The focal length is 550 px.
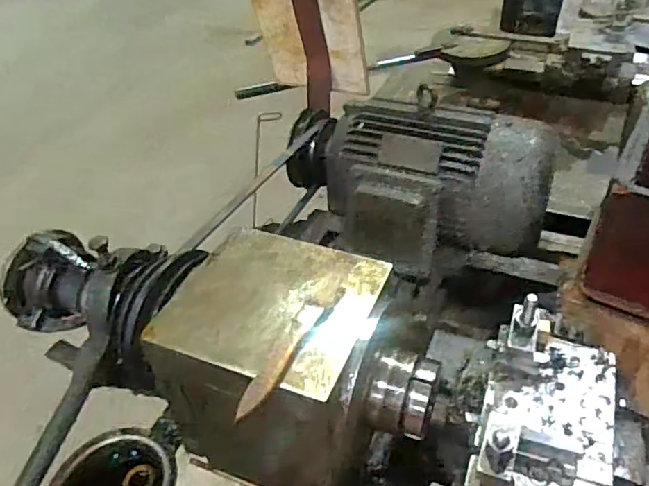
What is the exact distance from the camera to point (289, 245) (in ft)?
1.760

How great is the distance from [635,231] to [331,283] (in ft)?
1.066

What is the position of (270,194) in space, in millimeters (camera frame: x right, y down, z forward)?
(-175, -162, 1810)

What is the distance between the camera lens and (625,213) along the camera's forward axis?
1.792 ft

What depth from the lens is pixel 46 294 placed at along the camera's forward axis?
2.021ft

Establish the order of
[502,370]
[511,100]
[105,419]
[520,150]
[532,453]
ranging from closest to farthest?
[532,453]
[502,370]
[520,150]
[105,419]
[511,100]

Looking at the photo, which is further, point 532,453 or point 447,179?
point 447,179

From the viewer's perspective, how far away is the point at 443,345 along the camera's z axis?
3.667ft

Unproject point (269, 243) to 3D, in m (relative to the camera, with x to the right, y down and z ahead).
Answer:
(-0.053, 0.000, 0.544)

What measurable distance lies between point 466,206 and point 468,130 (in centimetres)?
10.3

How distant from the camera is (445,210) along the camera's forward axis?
29.37 inches

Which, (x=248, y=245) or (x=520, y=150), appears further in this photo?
(x=520, y=150)

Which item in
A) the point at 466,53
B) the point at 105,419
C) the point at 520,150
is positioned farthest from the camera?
the point at 466,53

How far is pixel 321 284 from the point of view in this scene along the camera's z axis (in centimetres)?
48.6

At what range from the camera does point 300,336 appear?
452 millimetres

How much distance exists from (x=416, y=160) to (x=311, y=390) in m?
0.382

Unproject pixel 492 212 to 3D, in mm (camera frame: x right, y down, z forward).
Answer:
(218, -40, 696)

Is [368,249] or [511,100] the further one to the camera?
[511,100]

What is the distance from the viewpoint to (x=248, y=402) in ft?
1.359

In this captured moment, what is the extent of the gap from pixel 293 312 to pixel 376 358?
0.083 m

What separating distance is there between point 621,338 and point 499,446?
0.302 m

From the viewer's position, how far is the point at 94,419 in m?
0.931

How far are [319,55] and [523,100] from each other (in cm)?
72.7
